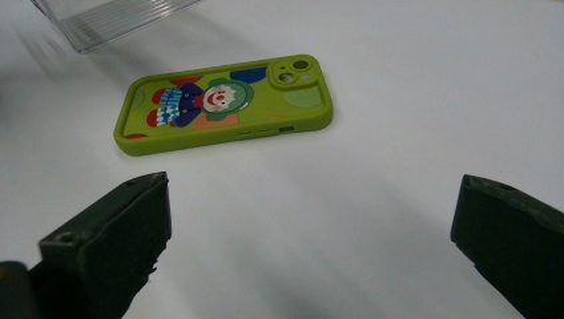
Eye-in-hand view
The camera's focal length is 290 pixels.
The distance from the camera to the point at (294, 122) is 7.6 inches.
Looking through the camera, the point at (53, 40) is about 12.5 inches away.
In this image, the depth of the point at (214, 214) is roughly 6.6 inches.
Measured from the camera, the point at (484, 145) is 7.0 inches away.
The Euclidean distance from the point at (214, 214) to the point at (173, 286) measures 1.7 inches.
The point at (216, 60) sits 10.4 inches from the camera.
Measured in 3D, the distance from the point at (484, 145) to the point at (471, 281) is 3.5 inches.
